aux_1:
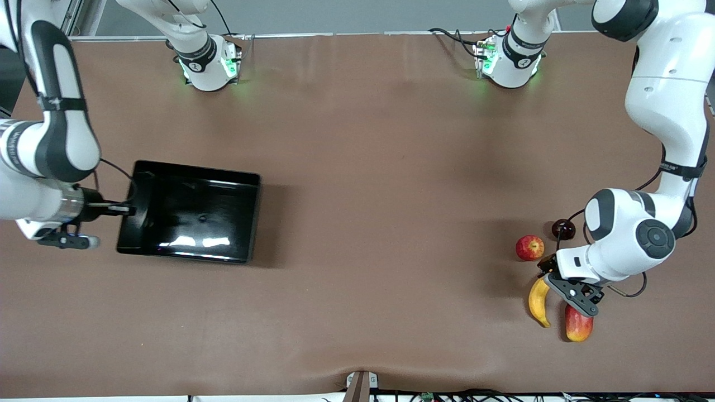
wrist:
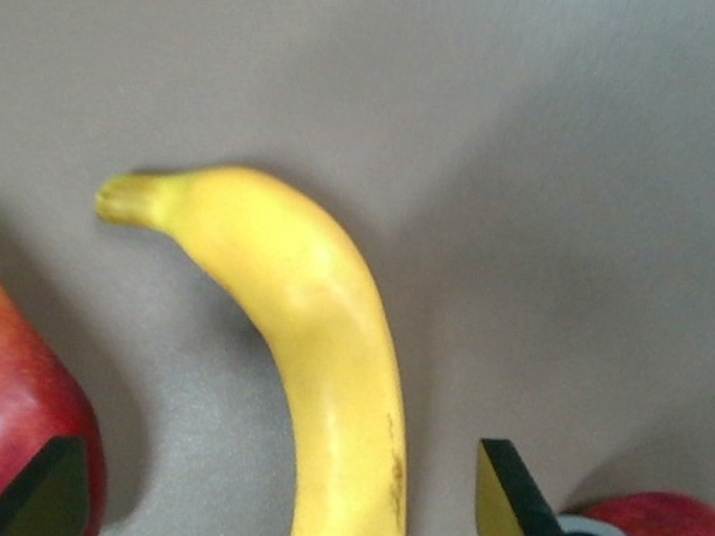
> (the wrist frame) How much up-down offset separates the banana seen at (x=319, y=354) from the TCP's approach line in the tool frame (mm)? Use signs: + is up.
24
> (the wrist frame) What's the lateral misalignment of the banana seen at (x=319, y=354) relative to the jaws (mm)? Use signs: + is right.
9
